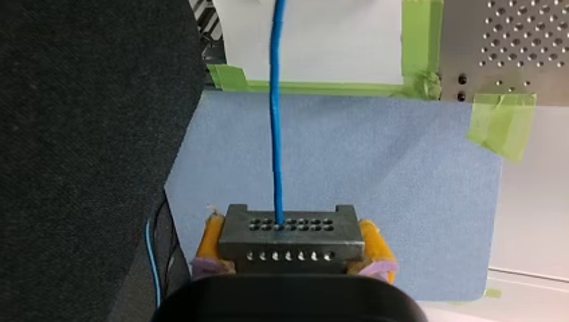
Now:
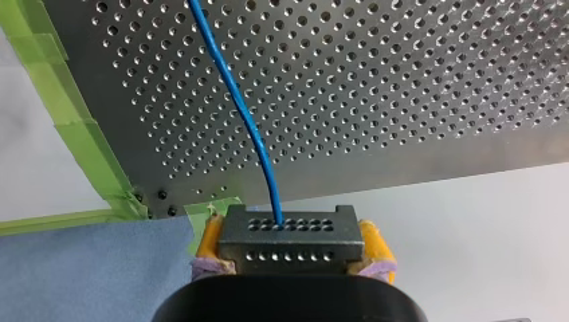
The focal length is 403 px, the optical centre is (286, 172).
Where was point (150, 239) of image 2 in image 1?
[398, 119]
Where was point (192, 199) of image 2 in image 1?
[489, 88]
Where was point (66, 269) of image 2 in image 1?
[324, 130]
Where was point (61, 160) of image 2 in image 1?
[388, 33]
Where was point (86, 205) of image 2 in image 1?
[384, 79]
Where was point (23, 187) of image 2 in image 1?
[340, 53]
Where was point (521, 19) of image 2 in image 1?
out of view
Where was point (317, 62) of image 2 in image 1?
out of view
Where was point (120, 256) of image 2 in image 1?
[369, 129]
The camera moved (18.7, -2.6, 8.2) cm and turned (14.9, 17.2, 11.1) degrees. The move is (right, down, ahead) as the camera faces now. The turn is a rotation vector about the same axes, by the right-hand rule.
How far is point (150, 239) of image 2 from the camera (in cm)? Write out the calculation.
Same point in image 1: (398, 119)
Lens distortion: small
With the camera's turn undone = (398, 119) rotated by (-14.9, -17.2, -11.1) degrees = (272, 216)
Shift in x = 272 - 150 = 122 px
Pixels from centre = 272 - 286 = -14 px
Depth = (focal length * move right - pixels from centre * move ahead) / shift = (403 * 18.7 - (-14) * 8.2) / 122 = (7536.1 - (-114.8)) / 122 = 7650.9 / 122 = 62.7 cm
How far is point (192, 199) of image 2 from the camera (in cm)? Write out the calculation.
Same point in image 1: (489, 88)
Lens distortion: small
With the camera's turn undone = (489, 88) rotated by (-14.9, -17.2, -11.1) degrees = (343, 175)
Shift in x = 343 - 192 = 151 px
Pixels from centre = 343 - 286 = 57 px
Depth = (focal length * move right - pixels from centre * move ahead) / shift = (403 * 18.7 - 57 * 8.2) / 151 = (7536.1 - 467.4) / 151 = 7068.7 / 151 = 46.8 cm
